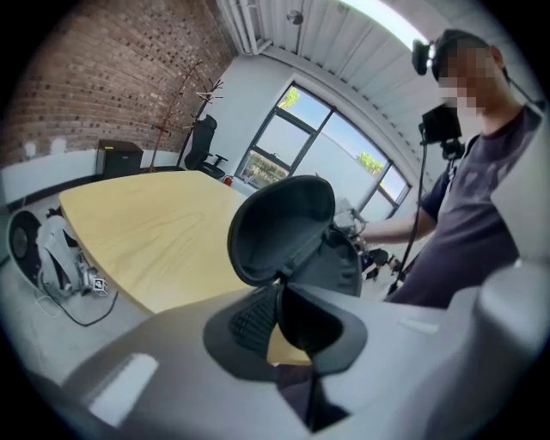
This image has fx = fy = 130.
Please tell me the depth of the spot at (321,172) as seen from the camera. Answer in m. A rough figure will do. Use a full sentence.
The spot at (321,172) has a depth from the camera of 2.2 m.

The spot at (240,137) and the spot at (356,173): which of them is farther from the lens? Use a full sentence.
Measured from the camera, the farther of the spot at (240,137) and the spot at (356,173) is the spot at (356,173).

Can you measure the spot at (356,173) to the spot at (240,137)? Answer in m. A rough figure will do. Use a full sentence.
The spot at (356,173) and the spot at (240,137) sit about 2.2 m from each other.

Find the distance between the spot at (331,143) and the spot at (315,113). Answer in m. A rough figure will do. Use a full sentence.
The direct distance between the spot at (331,143) and the spot at (315,113) works out to 0.6 m.

depth from camera for the spot at (229,168)
Answer in m. A rough figure will do. Tell me briefly.
The depth of the spot at (229,168) is 2.0 m.

Camera distance of the spot at (331,143)? Answer in m. A rough figure will do. Tell me briefly.
The depth of the spot at (331,143) is 2.1 m.

Depth of the spot at (315,113) from the viewer? Answer in m. A rough figure will do. Tell me briefly.
The spot at (315,113) is at a depth of 1.9 m.

Next, the distance between the spot at (329,106) and the spot at (229,168). Answer in m. A rough figure will do. Use a full sentence.
The straight-line distance between the spot at (329,106) and the spot at (229,168) is 2.1 m.

